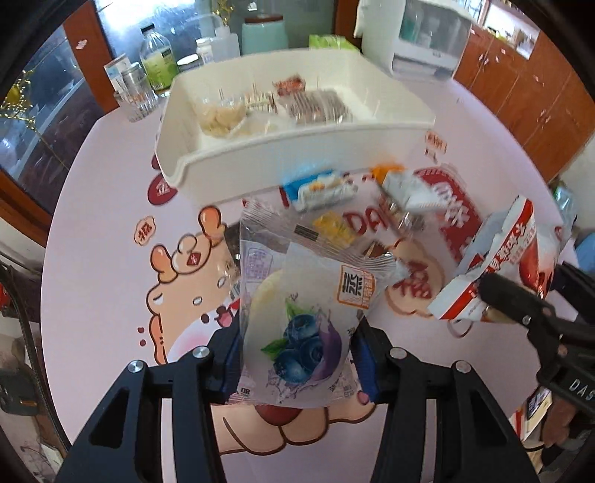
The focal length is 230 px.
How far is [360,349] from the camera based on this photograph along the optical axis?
87 mm

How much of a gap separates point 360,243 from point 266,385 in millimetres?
180

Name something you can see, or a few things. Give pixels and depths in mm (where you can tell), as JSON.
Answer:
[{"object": "white bin", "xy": [298, 164], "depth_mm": 226}, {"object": "yellow packet", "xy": [333, 229], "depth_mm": 219}, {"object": "clear blueberry cake packet", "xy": [298, 323]}]

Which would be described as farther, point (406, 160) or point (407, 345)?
point (406, 160)

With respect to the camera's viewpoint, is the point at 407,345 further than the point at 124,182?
No

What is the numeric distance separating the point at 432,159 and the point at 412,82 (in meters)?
0.320

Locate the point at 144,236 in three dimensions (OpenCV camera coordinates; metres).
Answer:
(-0.188, -0.019, 0.238)

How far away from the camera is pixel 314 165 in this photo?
9.28 inches

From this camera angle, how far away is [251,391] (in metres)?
0.090

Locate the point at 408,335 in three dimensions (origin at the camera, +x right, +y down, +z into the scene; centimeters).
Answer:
(11.4, 8.4, 20.0)

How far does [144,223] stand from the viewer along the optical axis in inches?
9.66

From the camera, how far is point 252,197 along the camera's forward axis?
0.257 m

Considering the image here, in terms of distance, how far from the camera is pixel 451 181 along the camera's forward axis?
276 millimetres

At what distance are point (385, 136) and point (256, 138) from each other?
0.136 m

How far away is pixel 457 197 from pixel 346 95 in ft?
0.881

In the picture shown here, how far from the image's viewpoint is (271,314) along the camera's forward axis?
0.091 m

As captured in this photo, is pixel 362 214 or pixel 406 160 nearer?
pixel 362 214

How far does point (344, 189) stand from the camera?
0.755 feet
